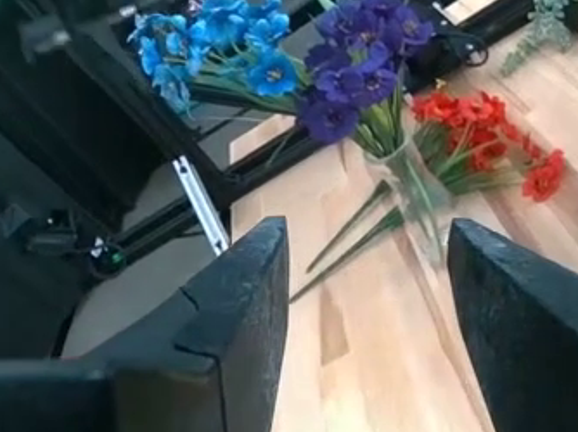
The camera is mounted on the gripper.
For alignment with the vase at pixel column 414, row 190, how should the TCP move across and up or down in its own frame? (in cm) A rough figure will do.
right 7cm, then down 16cm
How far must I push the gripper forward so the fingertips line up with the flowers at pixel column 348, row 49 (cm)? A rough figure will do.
27cm
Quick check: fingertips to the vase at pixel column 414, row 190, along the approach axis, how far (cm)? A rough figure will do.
36cm
